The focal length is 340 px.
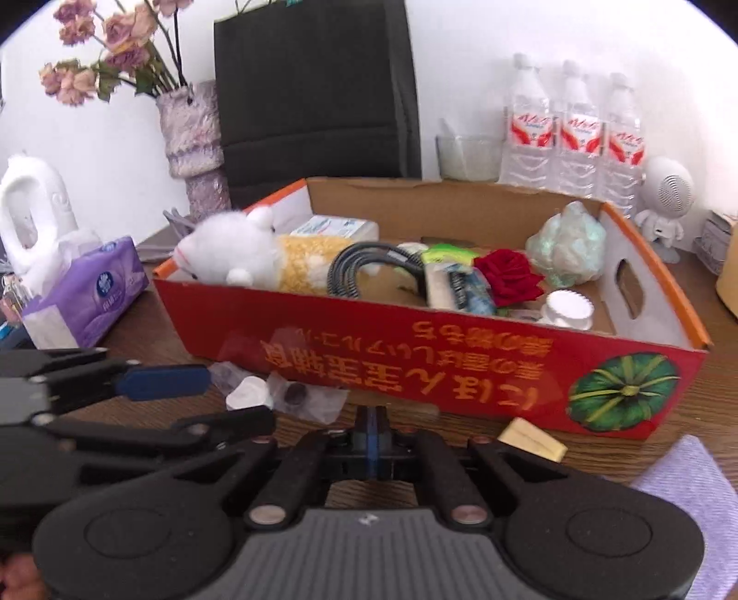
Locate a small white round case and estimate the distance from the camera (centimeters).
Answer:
[248, 393], 19.1 centimeters

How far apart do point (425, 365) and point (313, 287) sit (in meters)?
0.10

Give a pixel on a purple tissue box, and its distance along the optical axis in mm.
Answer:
(87, 295), 242 mm

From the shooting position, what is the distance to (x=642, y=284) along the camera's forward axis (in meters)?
0.18

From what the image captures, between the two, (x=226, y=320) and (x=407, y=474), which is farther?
(x=226, y=320)

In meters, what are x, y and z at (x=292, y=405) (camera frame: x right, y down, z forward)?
(-0.044, 0.042, 0.191)

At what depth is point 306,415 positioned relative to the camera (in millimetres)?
185

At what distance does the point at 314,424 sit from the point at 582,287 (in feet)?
0.82

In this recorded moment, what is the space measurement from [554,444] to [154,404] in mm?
245

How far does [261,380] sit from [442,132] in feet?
1.29

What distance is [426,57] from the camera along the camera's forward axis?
0.33m

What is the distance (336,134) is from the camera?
341 mm

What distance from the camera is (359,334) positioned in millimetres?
160

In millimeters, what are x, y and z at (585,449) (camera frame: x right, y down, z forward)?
(113, 61, 147)

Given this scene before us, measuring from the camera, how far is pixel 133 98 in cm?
47.0

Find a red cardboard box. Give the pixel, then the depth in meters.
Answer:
(415, 365), 0.161 meters

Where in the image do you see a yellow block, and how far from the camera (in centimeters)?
(533, 439), 14.7 centimeters

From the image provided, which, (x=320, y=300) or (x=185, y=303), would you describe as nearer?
(x=320, y=300)

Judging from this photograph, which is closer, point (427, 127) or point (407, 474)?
point (407, 474)

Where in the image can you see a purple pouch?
(693, 507)

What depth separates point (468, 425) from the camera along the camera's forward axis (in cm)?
17.1

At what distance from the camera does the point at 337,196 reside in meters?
0.35
